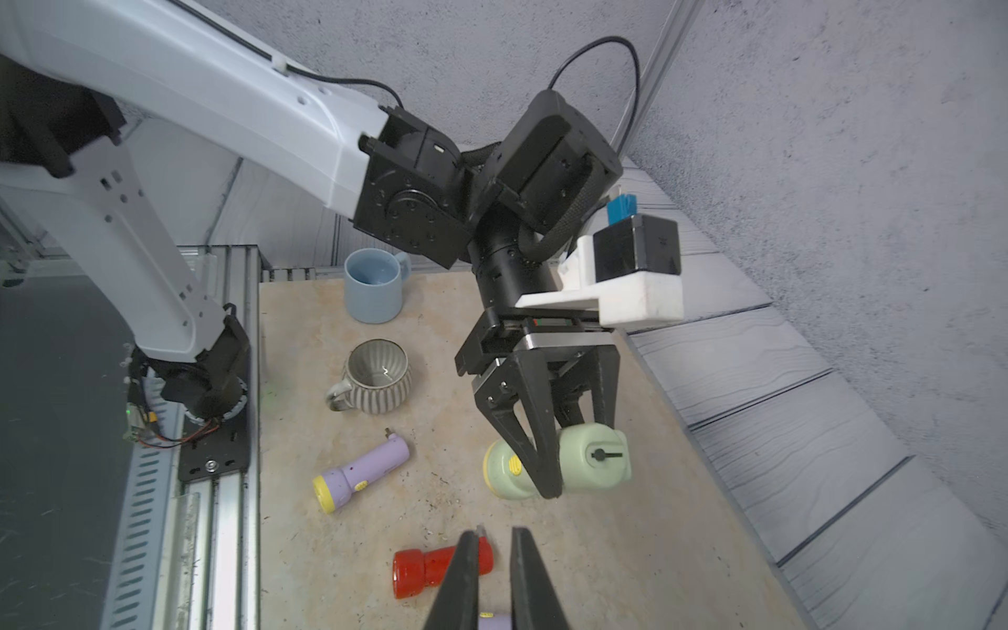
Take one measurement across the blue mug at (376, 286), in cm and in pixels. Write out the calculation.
Actual size: about 9.1 cm
Opposite edges: (344, 286), (402, 286)
Size in the image = 402 - 344 = 58 px
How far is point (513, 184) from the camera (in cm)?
23.2
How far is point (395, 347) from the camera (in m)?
0.532
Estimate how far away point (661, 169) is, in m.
0.714
